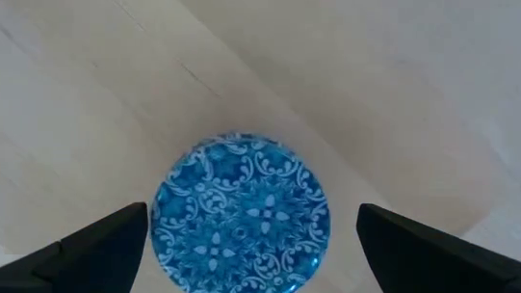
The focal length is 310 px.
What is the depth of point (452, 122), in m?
0.136
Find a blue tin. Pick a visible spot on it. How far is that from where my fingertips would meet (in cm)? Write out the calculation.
Where the fingertips would meet: pixel (257, 217), depth: about 10.9 cm
Blue tin: pixel (243, 218), depth: about 10.3 cm
Forward = object depth - fingertip depth = 10.3 - 10.9 = -0.6 cm
Right of the fingertips: about -0.5 cm
Down from the fingertips: about -0.1 cm
Distance = sqrt(forward^2 + right^2 + down^2) = sqrt((-0.6)^2 + (-0.5)^2 + (-0.1)^2) = 0.8 cm
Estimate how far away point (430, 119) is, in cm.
13.6
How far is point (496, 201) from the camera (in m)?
0.144
